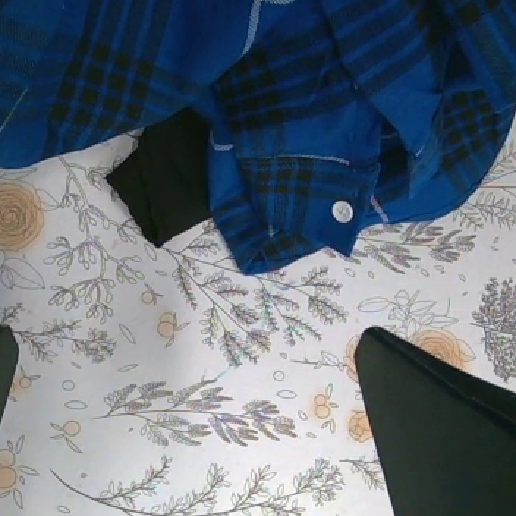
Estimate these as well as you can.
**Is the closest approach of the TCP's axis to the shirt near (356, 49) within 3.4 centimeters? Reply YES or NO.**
NO

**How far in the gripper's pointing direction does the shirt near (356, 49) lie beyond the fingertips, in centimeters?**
Estimated 13.3 centimeters.

